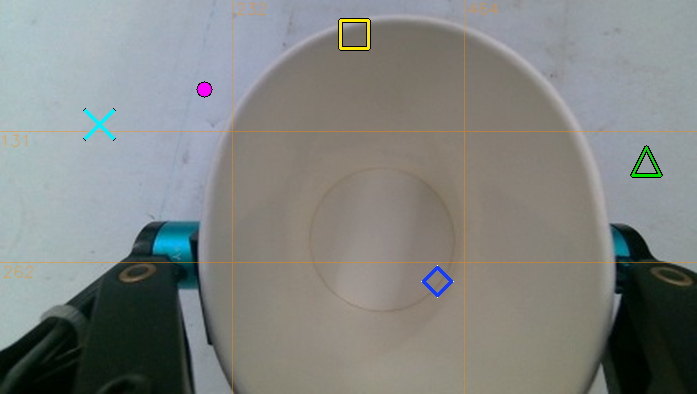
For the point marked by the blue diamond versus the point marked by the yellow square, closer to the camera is the point marked by the yellow square.
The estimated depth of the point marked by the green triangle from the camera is 14.2 centimeters.
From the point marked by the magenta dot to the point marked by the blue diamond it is 12.9 centimeters.
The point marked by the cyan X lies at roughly 16.2 centimeters from the camera.
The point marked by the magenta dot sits 16.1 centimeters from the camera.
